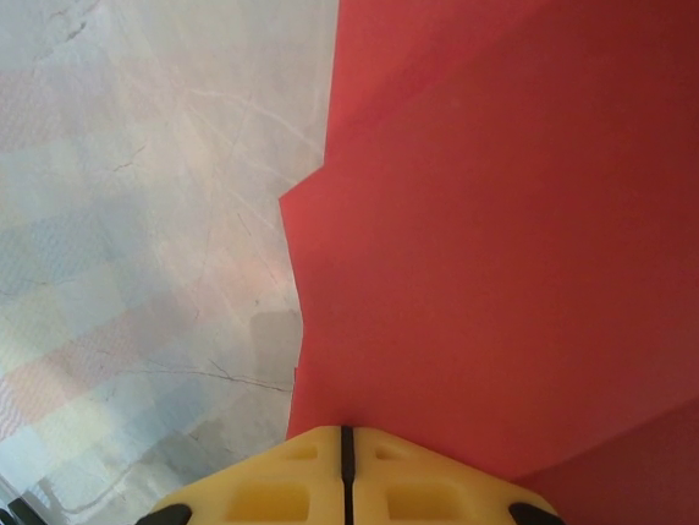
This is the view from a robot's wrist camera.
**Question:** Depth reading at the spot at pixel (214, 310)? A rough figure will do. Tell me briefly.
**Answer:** The distance from the camera to the spot at pixel (214, 310) is 4 in.

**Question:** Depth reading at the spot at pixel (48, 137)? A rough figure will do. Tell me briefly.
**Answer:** The distance from the camera to the spot at pixel (48, 137) is 5 in.

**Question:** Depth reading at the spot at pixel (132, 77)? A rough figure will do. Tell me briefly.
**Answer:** The distance from the camera to the spot at pixel (132, 77) is 4 in.

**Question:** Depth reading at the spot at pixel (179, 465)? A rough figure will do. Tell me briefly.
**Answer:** The distance from the camera to the spot at pixel (179, 465) is 6 in.

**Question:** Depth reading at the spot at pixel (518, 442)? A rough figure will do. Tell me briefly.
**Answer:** The distance from the camera to the spot at pixel (518, 442) is 3 in.

